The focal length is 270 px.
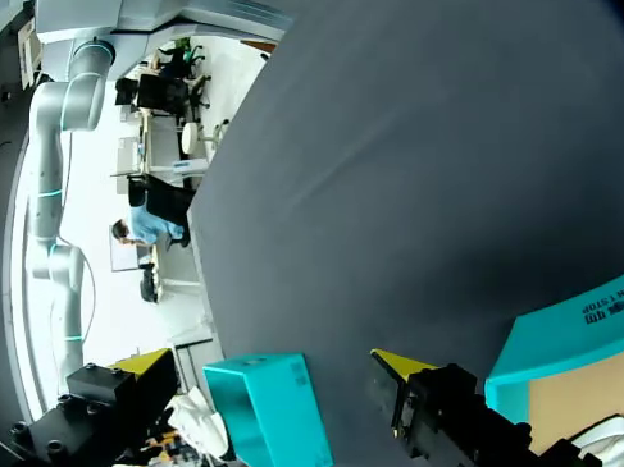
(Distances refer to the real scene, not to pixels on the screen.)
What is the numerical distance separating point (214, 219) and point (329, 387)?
0.652 m

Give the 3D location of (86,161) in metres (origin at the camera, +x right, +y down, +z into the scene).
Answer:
(-3.082, -1.096, 2.721)

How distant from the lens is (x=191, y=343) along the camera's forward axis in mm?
2730

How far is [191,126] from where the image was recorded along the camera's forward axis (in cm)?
231.3

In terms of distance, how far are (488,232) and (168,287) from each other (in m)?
3.058

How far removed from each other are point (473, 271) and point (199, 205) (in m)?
0.985

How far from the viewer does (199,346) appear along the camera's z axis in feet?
9.385

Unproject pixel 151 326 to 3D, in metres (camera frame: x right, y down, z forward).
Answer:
(-1.800, 1.060, 2.558)

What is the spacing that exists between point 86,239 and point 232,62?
8.916ft

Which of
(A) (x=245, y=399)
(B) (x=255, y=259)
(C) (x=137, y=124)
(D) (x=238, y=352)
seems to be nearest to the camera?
(B) (x=255, y=259)

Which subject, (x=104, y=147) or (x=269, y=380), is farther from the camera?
(x=104, y=147)

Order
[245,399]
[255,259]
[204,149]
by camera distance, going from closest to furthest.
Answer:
[255,259] < [245,399] < [204,149]

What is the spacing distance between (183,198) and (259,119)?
76.50 inches

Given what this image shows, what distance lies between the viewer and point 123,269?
8.447 feet

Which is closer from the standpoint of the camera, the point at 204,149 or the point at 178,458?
the point at 178,458

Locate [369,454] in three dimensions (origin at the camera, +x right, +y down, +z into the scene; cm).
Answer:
(12.9, 41.3, 38.0)

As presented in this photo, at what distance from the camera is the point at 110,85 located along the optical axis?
10.680 ft

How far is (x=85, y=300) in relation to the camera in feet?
7.130

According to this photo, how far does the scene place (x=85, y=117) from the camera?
0.388m

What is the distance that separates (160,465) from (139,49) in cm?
366.7

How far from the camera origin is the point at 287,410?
1.500 ft

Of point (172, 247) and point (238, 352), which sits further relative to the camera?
point (172, 247)

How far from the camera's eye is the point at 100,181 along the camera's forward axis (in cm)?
278.4
